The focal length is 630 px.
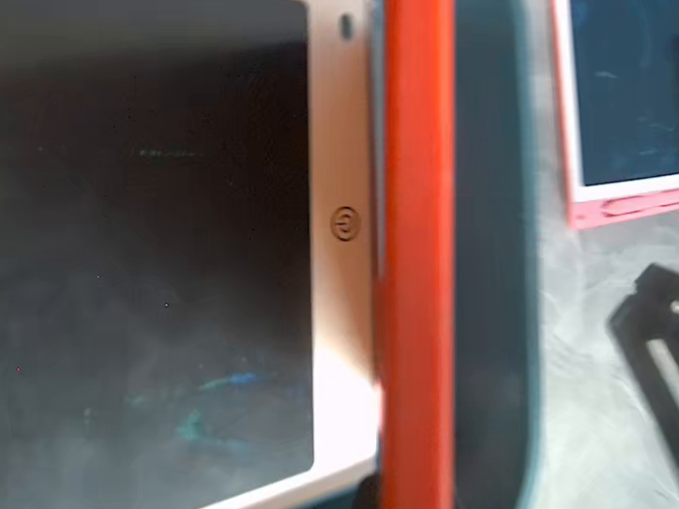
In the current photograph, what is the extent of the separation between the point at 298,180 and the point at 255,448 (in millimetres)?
90

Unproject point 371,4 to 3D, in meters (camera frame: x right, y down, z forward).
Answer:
(0.014, -0.101, 0.259)

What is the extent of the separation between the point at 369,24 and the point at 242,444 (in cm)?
15.9

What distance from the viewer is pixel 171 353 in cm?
21.8

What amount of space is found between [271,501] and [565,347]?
0.214m

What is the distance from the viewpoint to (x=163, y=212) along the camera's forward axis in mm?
213

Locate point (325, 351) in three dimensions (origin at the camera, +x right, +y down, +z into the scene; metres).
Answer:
(-0.004, 0.033, 0.253)

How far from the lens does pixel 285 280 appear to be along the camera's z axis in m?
0.241

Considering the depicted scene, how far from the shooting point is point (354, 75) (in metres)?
0.253

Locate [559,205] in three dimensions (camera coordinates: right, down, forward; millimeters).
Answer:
(136, -29, 376)

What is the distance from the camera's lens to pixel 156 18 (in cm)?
20.7

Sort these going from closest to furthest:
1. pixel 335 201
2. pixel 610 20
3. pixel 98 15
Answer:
pixel 98 15
pixel 335 201
pixel 610 20

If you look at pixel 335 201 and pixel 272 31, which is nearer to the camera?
pixel 272 31

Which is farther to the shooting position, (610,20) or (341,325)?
(610,20)

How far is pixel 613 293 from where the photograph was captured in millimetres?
411

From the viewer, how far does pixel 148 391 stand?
8.50 inches

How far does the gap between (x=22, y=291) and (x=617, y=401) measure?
14.25 inches

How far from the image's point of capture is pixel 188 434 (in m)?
0.225

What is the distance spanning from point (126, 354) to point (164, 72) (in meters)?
0.085

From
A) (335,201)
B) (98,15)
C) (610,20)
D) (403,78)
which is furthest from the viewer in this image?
(610,20)

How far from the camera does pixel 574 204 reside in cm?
37.9

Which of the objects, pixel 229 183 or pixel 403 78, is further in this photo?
pixel 229 183
